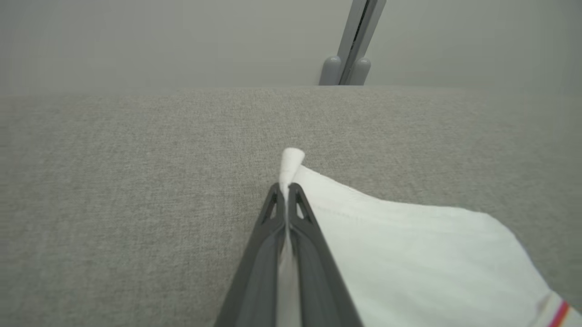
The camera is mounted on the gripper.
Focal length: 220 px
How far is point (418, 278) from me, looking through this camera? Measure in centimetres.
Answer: Roughly 10.3 centimetres from the viewpoint.
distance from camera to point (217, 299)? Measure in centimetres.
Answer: Looks like 9.3 centimetres.
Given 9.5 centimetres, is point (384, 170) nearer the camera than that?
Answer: Nope
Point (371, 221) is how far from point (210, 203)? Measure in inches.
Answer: Approximately 3.5 inches.
